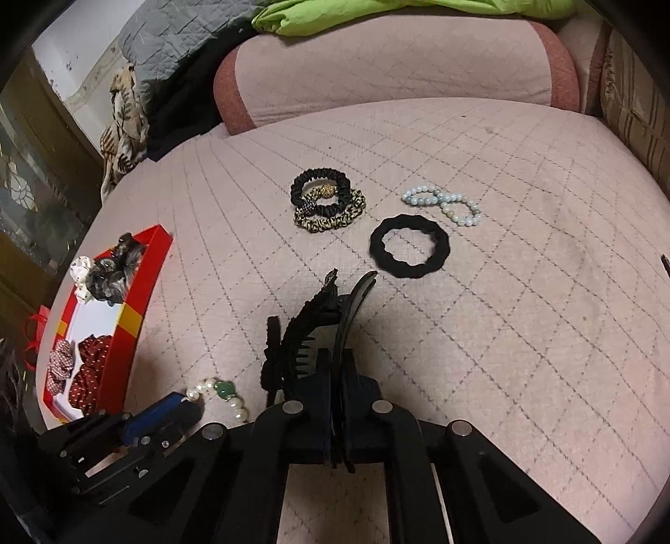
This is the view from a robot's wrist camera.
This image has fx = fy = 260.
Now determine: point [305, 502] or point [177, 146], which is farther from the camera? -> Point [177, 146].
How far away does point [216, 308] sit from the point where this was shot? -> 200 millimeters.
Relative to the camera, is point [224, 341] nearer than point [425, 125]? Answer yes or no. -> Yes.
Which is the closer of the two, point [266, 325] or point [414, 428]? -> Point [414, 428].
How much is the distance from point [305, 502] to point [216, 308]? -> 161 millimeters.
